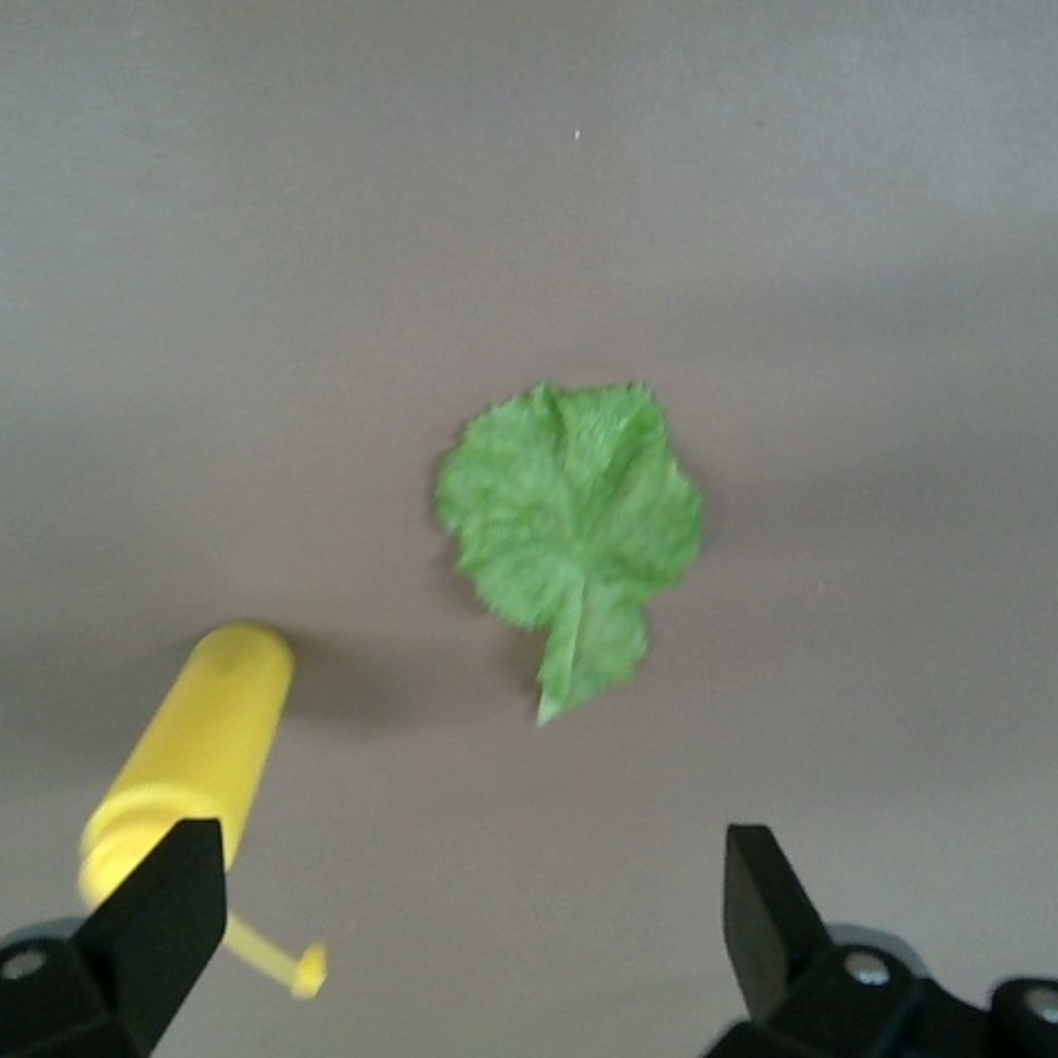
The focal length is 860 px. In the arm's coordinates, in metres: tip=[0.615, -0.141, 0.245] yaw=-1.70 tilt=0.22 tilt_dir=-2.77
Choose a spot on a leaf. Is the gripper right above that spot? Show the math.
Leaf: at (569, 508)
Going straight down, the gripper lands at: (453, 507)
Error right in the picture ≈ 0.053 m
Error up in the picture ≈ -0.002 m
Picture right, in the arm's axes = (cos(yaw), sin(yaw)) = (cos(-1.70), sin(-1.70)) = (-0.129, -0.992)
Picture up, in the arm's axes = (-sin(yaw), cos(yaw)) = (0.992, -0.129)
Move = error right * picture right + error up * picture up = 0.053 * (-0.129, -0.992) + (-0.002) * (0.992, -0.129) = (-0.009, -0.052) m
New position = tip + move = (0.615, -0.141) + (-0.009, -0.052) = (0.606, -0.193) m
Distance to move = sqrt((-0.009)^2 + (-0.052)^2) = 0.053 m
Lined up (within 0.02 m)? 0.053 >= 0.02, so no
